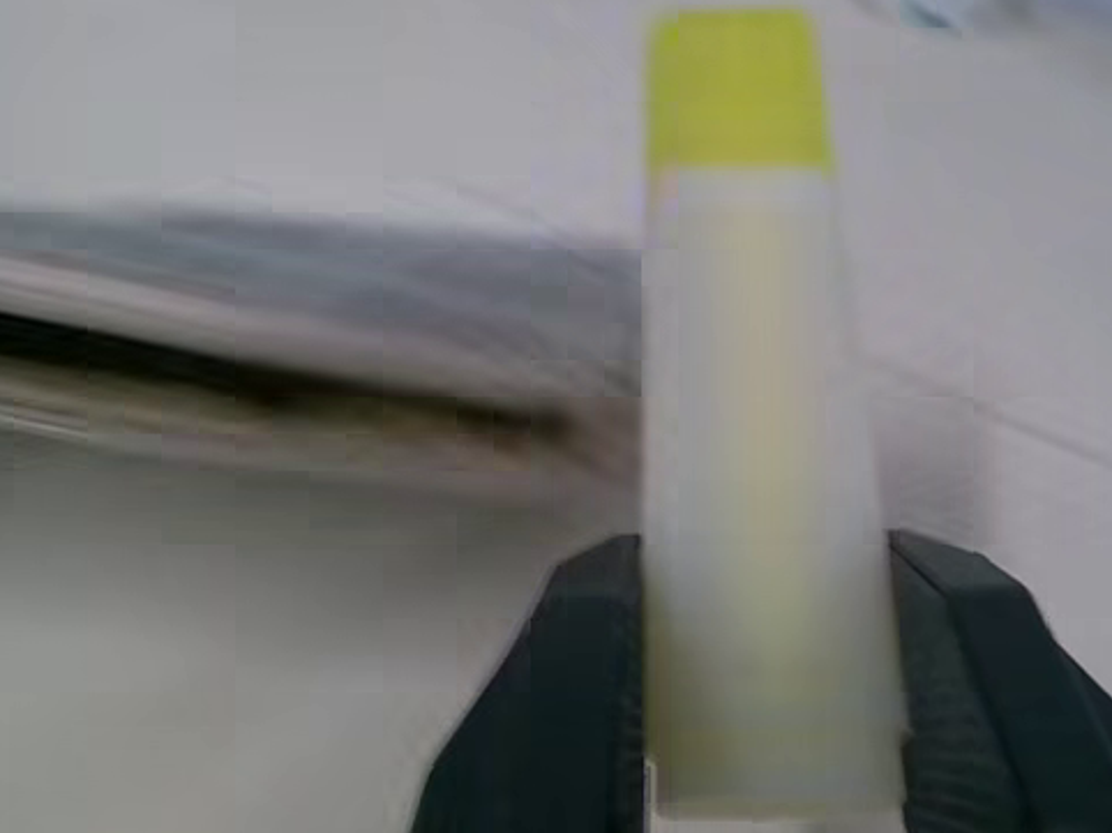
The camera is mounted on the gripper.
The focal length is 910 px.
Prompt: Give me the range from the camera to the highlighter. In cm, please.
Response: 9.4

Prompt: Looking at the picture, what's the actual width of the highlighter? In cm, please.
Response: 2.3

